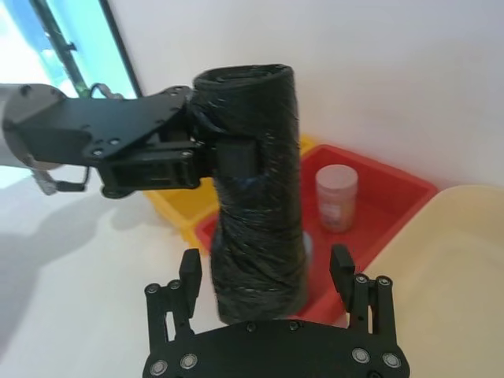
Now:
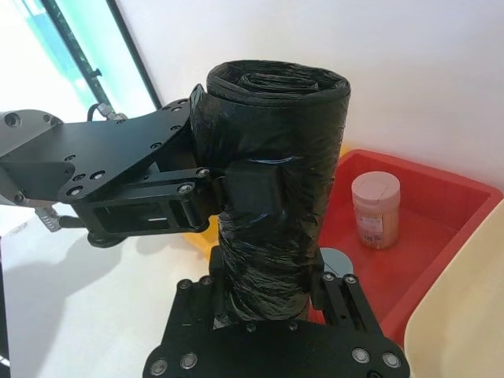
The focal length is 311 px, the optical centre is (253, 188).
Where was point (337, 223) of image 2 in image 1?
[301, 208]
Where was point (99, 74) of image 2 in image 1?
[74, 48]
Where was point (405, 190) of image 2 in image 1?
[361, 182]
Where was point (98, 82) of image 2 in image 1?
[71, 55]
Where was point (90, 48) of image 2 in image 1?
[63, 19]
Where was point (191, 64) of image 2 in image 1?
[173, 50]
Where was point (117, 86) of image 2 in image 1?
[91, 62]
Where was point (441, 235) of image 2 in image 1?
[388, 222]
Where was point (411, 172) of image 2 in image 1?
[367, 167]
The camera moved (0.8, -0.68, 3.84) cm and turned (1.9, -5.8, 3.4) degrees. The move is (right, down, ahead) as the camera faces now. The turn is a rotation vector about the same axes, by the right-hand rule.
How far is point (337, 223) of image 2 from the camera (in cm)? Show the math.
Match in image 1: (301, 208)
Lens distortion: small
With the camera's turn undone = (301, 208) rotated by (-1.9, 5.8, -3.4) degrees = (335, 215)
Parallax in y = 215 − 223 = -8 px, too small to triangulate
Depth ≈ 41.1 cm
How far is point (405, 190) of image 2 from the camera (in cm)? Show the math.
Match in image 1: (361, 182)
Lens distortion: small
With the camera's turn undone = (361, 182) rotated by (-1.9, 5.8, -3.4) degrees = (397, 185)
Parallax in x = 397 − 405 = -8 px, too small to triangulate
Depth ≈ 38.1 cm
